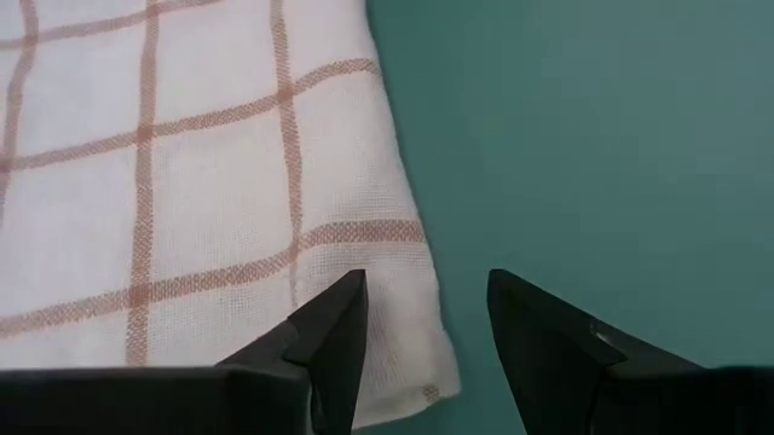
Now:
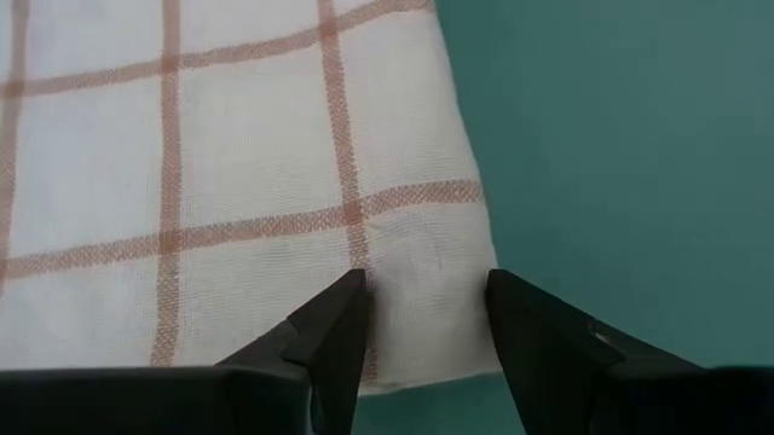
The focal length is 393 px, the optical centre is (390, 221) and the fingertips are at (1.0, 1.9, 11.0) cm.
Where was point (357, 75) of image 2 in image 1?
[309, 132]
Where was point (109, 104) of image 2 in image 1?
[86, 176]
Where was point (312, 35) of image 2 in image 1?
[272, 101]
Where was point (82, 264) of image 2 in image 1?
[55, 322]
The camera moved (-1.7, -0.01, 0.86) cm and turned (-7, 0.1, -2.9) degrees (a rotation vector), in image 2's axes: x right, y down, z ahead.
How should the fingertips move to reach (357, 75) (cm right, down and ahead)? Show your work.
Same point in image 1: (309, 132)
Lens distortion: small
With the camera's turn undone = (309, 132) rotated by (7, -0.1, 2.9) degrees = (311, 76)
Shift in x = 311 - 357 = -46 px
Pixels from centre = 311 - 390 = -79 px
Depth = (focal length * move right - pixels from centre * move ahead) / shift = (393 * (-1.7) - (-79) * 0.86) / (-46) = (-668.1 - (-67.94)) / (-46) = -600.16 / (-46) = 13.0 cm
Right of the camera = (x - centre x) * depth / focal length = (357 - 390) * 13.0 / 393 = -1.1 cm
Down from the camera = (y - centre y) * depth / focal length = (75 - 221) * 13.0 / 393 = -4.8 cm
From the fingertips = (right, down, depth) - fingertips = (-1.1, -4.8, 13.0) - (1.0, 1.9, 11.0) = (-2.1, -6.7, 2.0) cm
Is that point where the fingertips would close? no
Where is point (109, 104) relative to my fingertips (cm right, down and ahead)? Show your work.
Same point in image 1: (86, 176)
Lens distortion: small
With the camera's turn undone = (86, 176) rotated by (7, -0.1, 2.9) degrees = (81, 110)
Shift in x = 81 - 109 = -28 px
Pixels from centre = 81 - 390 = -309 px
Depth = (focal length * move right - pixels from centre * move ahead) / shift = (393 * (-1.7) - (-309) * 0.86) / (-28) = (-668.1 - (-265.74)) / (-28) = -402.36 / (-28) = 14.4 cm
Right of the camera ≈ -10.5 cm
Down from the camera ≈ -4.4 cm
From the fingertips = (right, down, depth) - fingertips = (-10.5, -4.4, 14.4) - (1.0, 1.9, 11.0) = (-11.5, -6.3, 3.4) cm
Is that point where the fingertips would close? no
